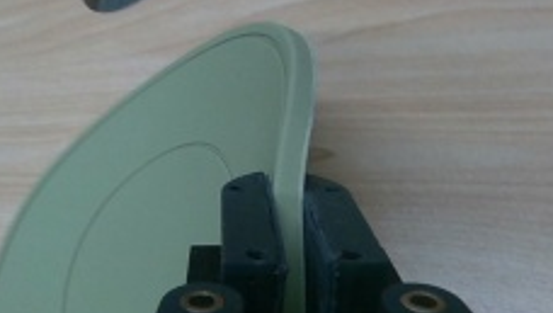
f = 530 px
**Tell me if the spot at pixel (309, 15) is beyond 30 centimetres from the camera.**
no

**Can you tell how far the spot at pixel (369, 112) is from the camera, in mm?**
181 millimetres

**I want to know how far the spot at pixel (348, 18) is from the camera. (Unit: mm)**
202 millimetres

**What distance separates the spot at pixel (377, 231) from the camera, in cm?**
16.0 centimetres

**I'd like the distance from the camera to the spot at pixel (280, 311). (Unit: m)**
0.079 metres

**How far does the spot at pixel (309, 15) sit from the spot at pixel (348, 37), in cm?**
2.0 centimetres

